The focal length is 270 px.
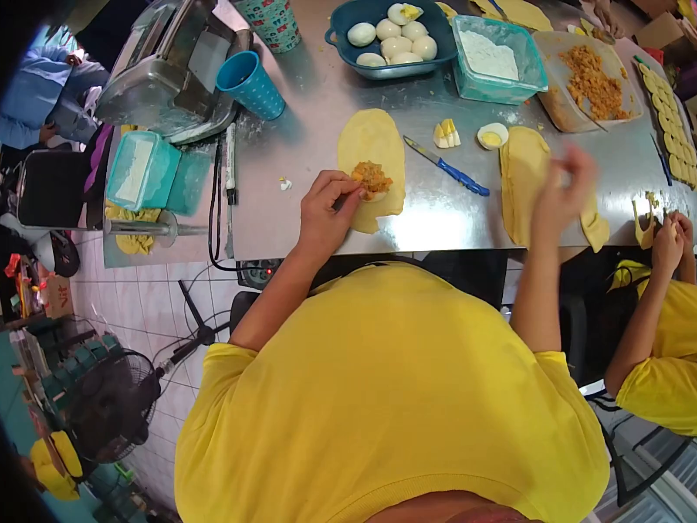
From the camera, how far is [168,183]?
41.3 centimetres

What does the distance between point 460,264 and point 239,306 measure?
444mm

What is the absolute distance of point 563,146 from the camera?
12.67 inches

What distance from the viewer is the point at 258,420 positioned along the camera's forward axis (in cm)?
15.7

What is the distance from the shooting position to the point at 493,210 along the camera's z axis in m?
0.36

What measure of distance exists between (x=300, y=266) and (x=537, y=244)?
29.4cm

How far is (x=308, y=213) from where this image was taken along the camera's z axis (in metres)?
0.33

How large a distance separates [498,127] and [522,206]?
0.422 feet

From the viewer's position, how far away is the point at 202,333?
42.78 inches

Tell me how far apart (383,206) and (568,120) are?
0.37 m

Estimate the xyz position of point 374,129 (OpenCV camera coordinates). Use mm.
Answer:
(35, -200, 370)

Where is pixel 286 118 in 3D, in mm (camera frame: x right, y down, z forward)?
(-108, -235, 390)

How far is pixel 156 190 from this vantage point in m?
0.39

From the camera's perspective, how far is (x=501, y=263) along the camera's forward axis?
0.51 meters

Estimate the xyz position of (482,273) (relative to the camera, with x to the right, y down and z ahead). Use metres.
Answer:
(0.273, 0.025, 0.500)

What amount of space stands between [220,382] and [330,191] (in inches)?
10.07

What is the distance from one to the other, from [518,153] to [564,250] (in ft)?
0.87

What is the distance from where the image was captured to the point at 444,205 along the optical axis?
368mm
